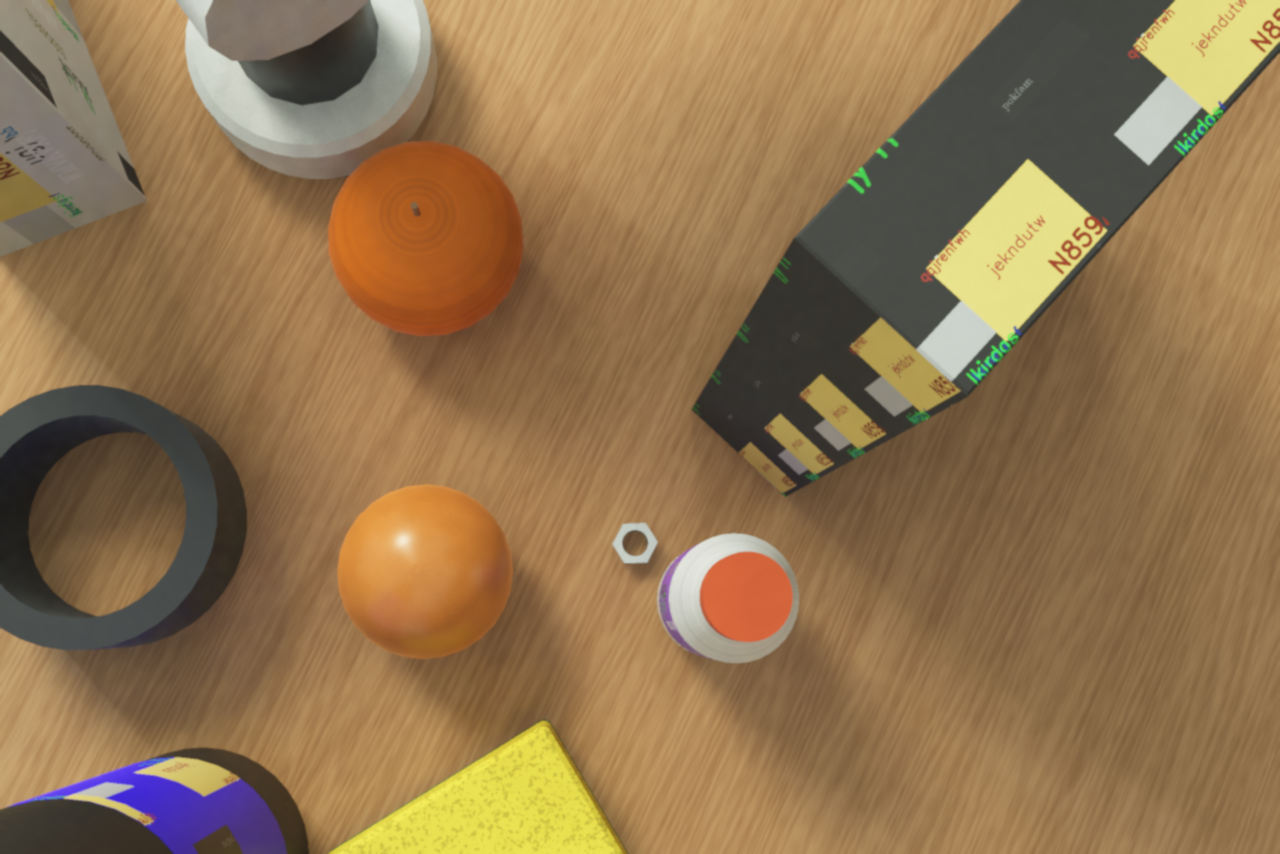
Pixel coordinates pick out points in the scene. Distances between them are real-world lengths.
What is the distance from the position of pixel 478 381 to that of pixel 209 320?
0.377 ft

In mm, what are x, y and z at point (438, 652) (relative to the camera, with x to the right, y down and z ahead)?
(-75, 84, 509)

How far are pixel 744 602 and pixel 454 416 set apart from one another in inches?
6.80

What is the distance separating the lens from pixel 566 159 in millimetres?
585

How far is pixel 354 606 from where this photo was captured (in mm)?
503

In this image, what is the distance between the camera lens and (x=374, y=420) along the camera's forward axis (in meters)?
0.565

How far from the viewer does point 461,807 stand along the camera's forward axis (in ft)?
1.665

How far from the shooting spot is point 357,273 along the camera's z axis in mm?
515

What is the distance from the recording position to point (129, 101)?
1.898ft

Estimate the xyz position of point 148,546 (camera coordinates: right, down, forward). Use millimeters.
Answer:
(-200, 49, 553)

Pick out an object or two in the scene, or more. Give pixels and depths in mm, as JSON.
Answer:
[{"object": "ball", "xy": [425, 571], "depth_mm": 492}, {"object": "box", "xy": [975, 221], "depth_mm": 316}]

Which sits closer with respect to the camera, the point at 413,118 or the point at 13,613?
the point at 13,613

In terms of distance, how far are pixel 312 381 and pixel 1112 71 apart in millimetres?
354

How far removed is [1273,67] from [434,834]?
0.488m

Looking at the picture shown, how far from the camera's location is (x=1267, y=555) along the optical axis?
0.578 metres

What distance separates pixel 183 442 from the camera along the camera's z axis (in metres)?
0.512

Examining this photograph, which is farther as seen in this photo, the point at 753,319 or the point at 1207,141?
the point at 1207,141

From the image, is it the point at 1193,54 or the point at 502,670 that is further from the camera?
the point at 502,670
